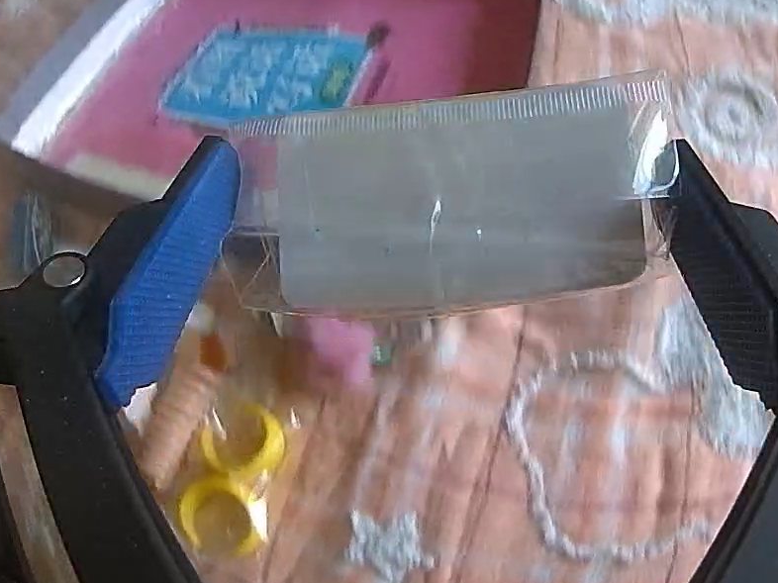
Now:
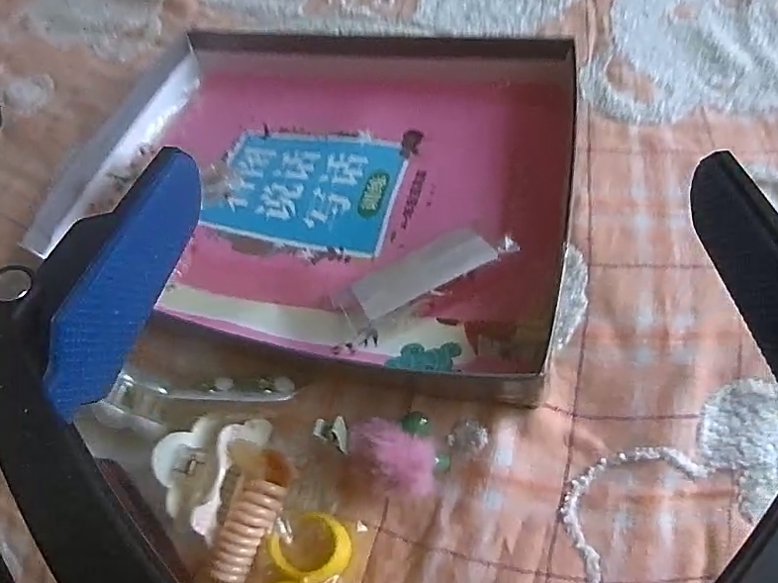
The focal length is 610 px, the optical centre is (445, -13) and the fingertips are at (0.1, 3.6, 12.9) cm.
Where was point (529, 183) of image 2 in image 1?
[491, 75]
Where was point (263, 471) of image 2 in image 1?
[199, 354]
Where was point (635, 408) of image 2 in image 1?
[591, 310]
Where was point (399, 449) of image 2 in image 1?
[336, 336]
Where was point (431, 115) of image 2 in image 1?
[398, 11]
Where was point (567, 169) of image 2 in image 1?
[531, 61]
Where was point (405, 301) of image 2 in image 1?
[358, 192]
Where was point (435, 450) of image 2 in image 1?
[374, 340]
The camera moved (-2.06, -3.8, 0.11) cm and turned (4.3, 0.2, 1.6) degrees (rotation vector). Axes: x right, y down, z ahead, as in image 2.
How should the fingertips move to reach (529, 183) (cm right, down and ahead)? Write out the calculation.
In image 1: (491, 75)
Lens distortion: too large to triangulate
Depth by eye ≈ 33.3 cm
Right of the camera ≈ 4.8 cm
Down from the camera ≈ 11.2 cm
From the fingertips = (right, down, depth) − fingertips = (4.8, 11.2, 33.3) − (0.1, 3.6, 12.9) = (4.7, 7.6, 20.4) cm
Between the fingers? no
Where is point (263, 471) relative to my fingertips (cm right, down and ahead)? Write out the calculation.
In image 1: (199, 354)
Lens distortion: large, but it mostly cancels out here
With the camera's turn undone = (199, 354) rotated by (-4.3, -0.2, -1.6) degrees = (195, 427)
Disparity in x = 195 − 263 = -68 px
Pixels from centre = 195 − 445 = -250 px
Depth = (focal length × move right − pixels from centre × move ahead) / disparity = (610 × (-2.06) − (-250) × 0.11) / (-68) = (-1256.6 − (-27.5)) / (-68) = -1229.1 / (-68) = 18.1 cm
Right of the camera ≈ -7.4 cm
Down from the camera ≈ 19.7 cm
From the fingertips = (right, down, depth) − fingertips = (-7.4, 19.7, 18.1) − (0.1, 3.6, 12.9) = (-7.5, 16.1, 5.2) cm
Between the fingers? no
